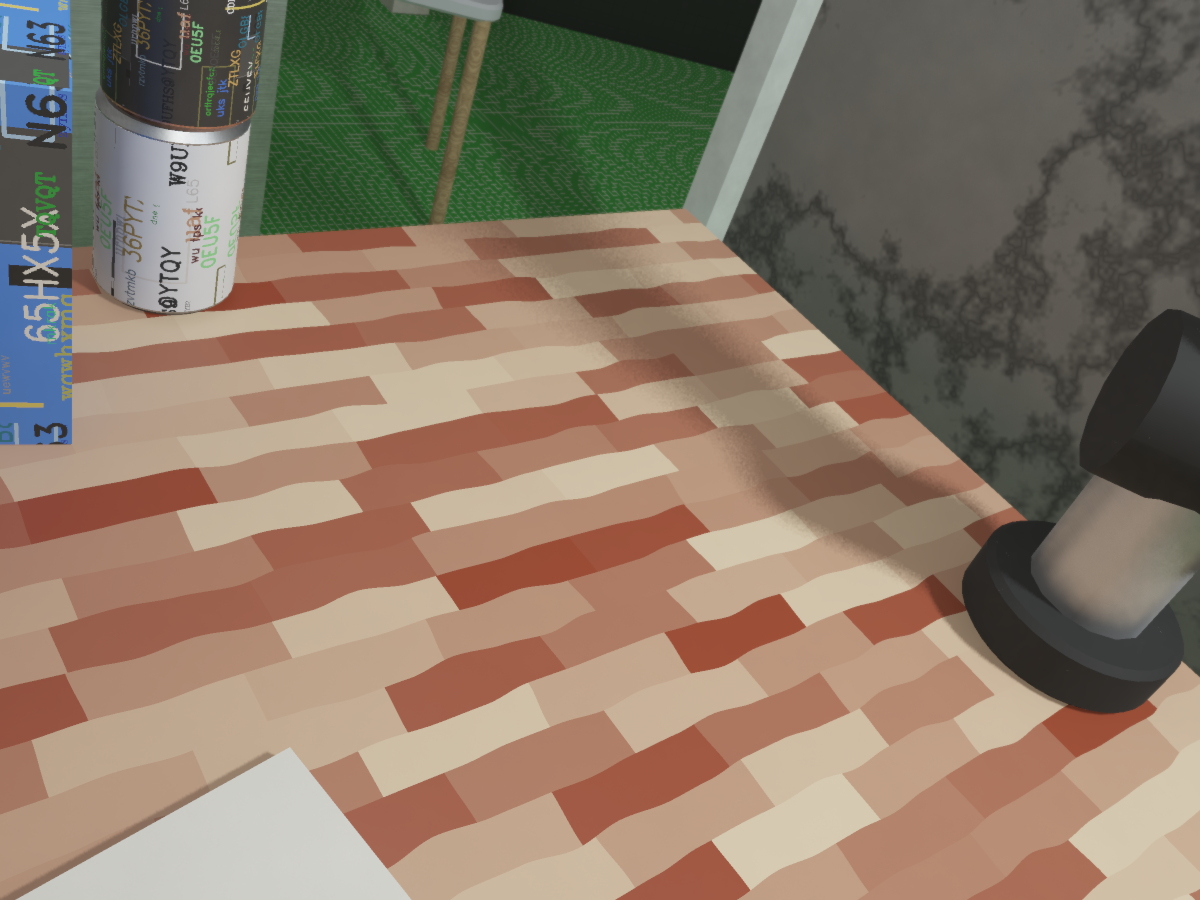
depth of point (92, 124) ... 156.9 cm
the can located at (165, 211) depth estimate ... 56.0 cm
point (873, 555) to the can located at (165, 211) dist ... 42.3 cm
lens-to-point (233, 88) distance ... 53.6 cm
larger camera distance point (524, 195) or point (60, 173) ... point (524, 195)
